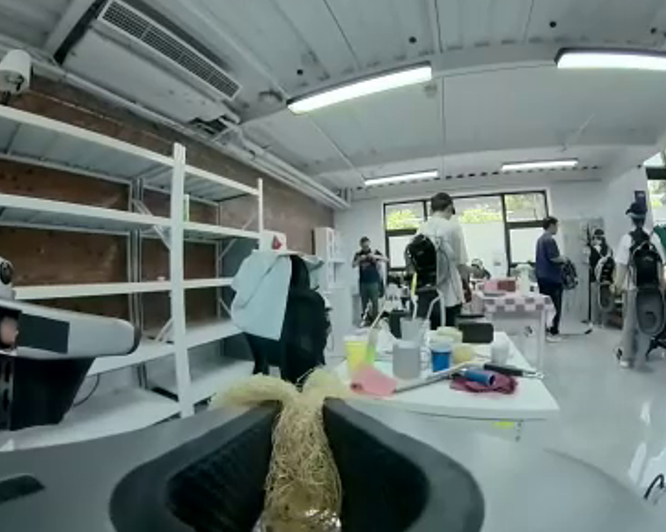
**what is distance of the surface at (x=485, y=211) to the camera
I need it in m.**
4.71 m

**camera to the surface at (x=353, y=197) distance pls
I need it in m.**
5.36 m

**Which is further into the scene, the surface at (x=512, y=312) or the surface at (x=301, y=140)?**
The surface at (x=301, y=140)

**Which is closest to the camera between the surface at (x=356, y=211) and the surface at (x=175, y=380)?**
The surface at (x=175, y=380)

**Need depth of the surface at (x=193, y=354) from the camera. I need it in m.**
2.38 m

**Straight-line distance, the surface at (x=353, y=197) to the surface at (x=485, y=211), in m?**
2.49 m

